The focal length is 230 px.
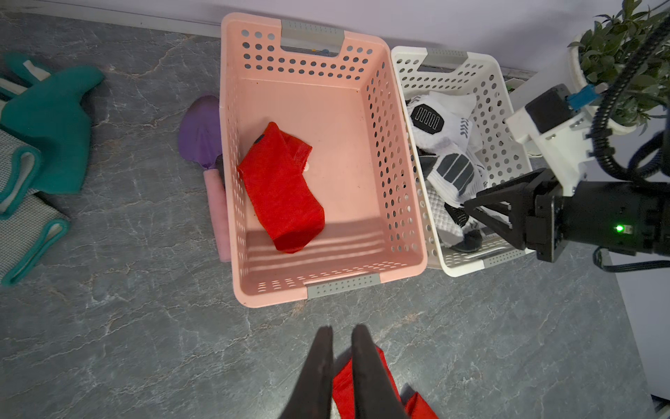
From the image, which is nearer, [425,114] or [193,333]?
[193,333]

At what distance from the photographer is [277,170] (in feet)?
0.966

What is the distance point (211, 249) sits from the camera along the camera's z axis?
286 mm

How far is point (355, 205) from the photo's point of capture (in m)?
0.349

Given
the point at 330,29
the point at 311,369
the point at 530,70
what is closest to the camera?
the point at 311,369

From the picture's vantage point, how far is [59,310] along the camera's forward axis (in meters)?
0.235

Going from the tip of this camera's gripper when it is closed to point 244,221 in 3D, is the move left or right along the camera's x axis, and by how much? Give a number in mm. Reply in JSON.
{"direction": "left", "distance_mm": 115}

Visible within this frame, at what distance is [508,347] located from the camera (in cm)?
38.6

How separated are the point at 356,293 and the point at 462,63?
1.220 feet

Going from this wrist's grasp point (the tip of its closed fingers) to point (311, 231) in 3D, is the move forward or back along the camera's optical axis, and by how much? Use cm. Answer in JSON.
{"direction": "forward", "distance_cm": 22.3}

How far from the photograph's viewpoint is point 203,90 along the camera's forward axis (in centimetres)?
31.8

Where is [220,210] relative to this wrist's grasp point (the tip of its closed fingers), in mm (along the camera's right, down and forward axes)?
(-136, -47, 178)

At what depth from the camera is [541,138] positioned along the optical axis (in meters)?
0.213

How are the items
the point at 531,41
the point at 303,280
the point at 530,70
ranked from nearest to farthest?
1. the point at 303,280
2. the point at 531,41
3. the point at 530,70

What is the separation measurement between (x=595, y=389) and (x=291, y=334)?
1.859 ft

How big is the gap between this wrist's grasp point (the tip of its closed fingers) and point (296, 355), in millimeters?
236

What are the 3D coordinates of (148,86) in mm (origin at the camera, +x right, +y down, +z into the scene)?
(-241, -144, 298)

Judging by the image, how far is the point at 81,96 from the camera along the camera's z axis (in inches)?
10.27

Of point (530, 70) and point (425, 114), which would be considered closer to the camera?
point (425, 114)

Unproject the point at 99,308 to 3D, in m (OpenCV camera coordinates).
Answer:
(-0.248, 0.099, 0.244)

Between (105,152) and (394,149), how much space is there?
13.71 inches

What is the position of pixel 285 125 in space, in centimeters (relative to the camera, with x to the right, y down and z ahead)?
(-7.5, -11.0, 34.1)

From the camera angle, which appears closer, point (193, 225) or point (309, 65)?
point (193, 225)

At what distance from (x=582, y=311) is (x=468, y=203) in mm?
409

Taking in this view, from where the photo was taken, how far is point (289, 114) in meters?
0.346

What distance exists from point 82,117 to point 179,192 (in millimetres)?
118

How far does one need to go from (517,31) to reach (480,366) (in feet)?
1.886
